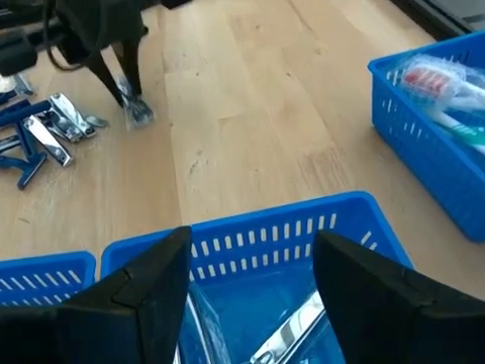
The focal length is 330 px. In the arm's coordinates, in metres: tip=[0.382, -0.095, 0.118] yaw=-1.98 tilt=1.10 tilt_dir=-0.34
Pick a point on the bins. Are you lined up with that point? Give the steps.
Bins: at (253, 253)
Going straight down, the gripper lands at: (260, 342)
Offset right in the picture ≈ -0.001 m
Offset up in the picture ≈ 0.044 m
Picture right, in the arm's axes = (cos(yaw), sin(yaw)) = (cos(-1.98), sin(-1.98)) = (-0.398, -0.917)
Picture up, in the arm's axes = (-sin(yaw), cos(yaw)) = (0.917, -0.398)
Move = offset right × picture right + offset up × picture up = -0.001 × (-0.398, -0.917) + 0.044 × (0.917, -0.398) = (0.041, -0.017) m
New position = tip + move = (0.382, -0.095) + (0.041, -0.017) = (0.423, -0.112) m
Length of the move = √(0.041² + (-0.017)²) = 0.044 m
Lined up (within 0.02 m)? 0.044 ≥ 0.02, so no
